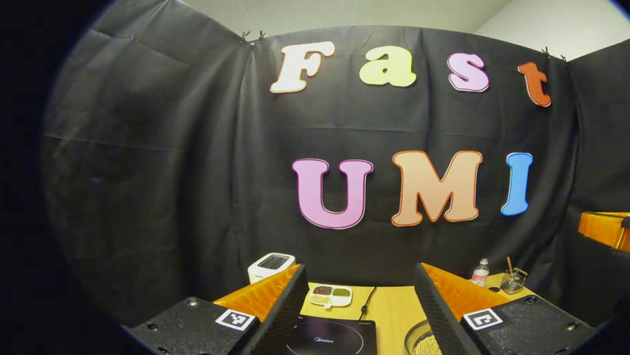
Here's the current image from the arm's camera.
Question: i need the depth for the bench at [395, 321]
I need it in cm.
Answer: 52.8 centimetres.

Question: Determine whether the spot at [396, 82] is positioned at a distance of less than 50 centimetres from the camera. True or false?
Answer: false

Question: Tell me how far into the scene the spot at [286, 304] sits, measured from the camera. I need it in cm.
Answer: Estimated at 10.1 centimetres.

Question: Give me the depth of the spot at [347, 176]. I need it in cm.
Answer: It's 78.0 centimetres away.

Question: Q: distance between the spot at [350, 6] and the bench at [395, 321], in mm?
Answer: Looks like 1852 millimetres.

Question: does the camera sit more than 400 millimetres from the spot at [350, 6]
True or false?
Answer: true

